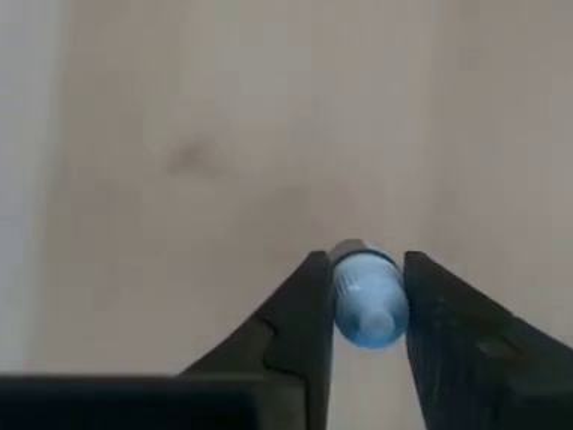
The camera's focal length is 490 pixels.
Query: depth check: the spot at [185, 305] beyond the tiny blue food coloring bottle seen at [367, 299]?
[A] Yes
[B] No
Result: [A] Yes
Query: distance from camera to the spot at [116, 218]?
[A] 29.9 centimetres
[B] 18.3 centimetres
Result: [B] 18.3 centimetres
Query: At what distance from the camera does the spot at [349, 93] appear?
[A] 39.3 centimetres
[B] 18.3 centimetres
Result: [B] 18.3 centimetres
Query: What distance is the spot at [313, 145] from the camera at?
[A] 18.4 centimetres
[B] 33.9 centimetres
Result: [A] 18.4 centimetres
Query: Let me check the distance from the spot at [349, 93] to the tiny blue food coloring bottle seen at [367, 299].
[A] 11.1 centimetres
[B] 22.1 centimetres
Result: [A] 11.1 centimetres
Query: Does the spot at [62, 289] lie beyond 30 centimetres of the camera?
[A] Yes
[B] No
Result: [B] No
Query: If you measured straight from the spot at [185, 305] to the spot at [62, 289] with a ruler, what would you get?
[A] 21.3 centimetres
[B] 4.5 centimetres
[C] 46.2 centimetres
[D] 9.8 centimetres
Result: [B] 4.5 centimetres
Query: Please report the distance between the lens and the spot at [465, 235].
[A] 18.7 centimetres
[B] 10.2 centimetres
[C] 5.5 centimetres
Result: [A] 18.7 centimetres
